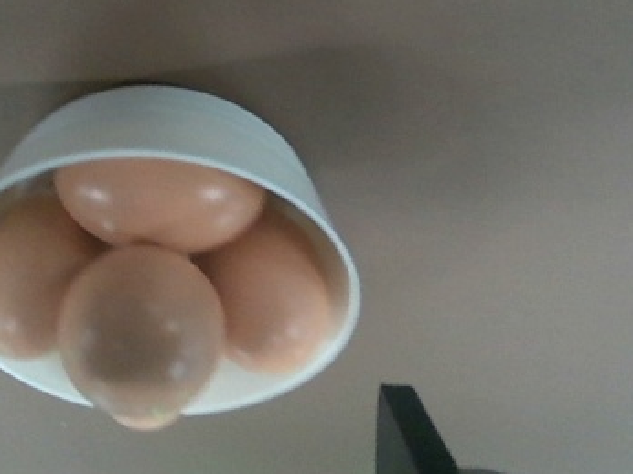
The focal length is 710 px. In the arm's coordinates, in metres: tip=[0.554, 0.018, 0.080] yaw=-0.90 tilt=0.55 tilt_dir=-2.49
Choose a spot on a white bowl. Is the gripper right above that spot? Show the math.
White bowl: pixel (147, 119)
Spot straight below the gripper: (178, 352)
Offset right in the image ≈ -0.008 m
Offset up in the image ≈ 0.040 m
Image right, in the arm's axes = (cos(yaw), sin(yaw)) = (cos(-0.90), sin(-0.90)) = (0.622, -0.783)
Image up, in the arm's axes = (-sin(yaw), cos(yaw)) = (0.783, 0.622)
Move = offset right * image right + offset up * image up = -0.008 * (0.622, -0.783) + 0.040 * (0.783, 0.622) = (0.026, 0.031) m
Goal = tip + move = (0.554, 0.018) + (0.026, 0.031) = (0.580, 0.049) m
Length of the move = sqrt(0.026^2 + 0.031^2) = 0.040 m
Lined up (within 0.02 m)? 0.040 >= 0.02, so no
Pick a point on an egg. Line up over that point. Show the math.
Egg: pixel (174, 204)
Spot straight below the gripper: (178, 352)
Offset right in the image ≈ -0.001 m
Offset up in the image ≈ 0.023 m
Image right, in the arm's axes = (cos(yaw), sin(yaw)) = (cos(-0.90), sin(-0.90)) = (0.622, -0.783)
Image up, in the arm's axes = (-sin(yaw), cos(yaw)) = (0.783, 0.622)
Move = offset right * image right + offset up * image up = -0.001 * (0.622, -0.783) + 0.023 * (0.783, 0.622) = (0.017, 0.015) m
Goal = tip + move = (0.554, 0.018) + (0.017, 0.015) = (0.571, 0.033) m
Length of the move = sqrt(0.017^2 + 0.015^2) = 0.023 m
Lined up already (within 0.02 m)? 0.023 >= 0.02, so no
